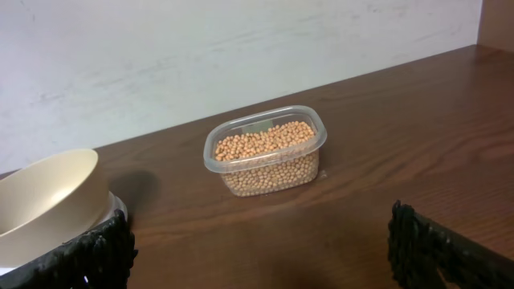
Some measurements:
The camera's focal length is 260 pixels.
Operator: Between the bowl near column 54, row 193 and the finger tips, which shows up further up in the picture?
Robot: The bowl near column 54, row 193.
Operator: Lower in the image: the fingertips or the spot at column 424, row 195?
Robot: The fingertips.
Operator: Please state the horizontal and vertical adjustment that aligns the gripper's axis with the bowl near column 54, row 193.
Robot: 11.8 inches left, 6.1 inches down.
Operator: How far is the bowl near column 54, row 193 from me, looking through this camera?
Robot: 15.1 inches.
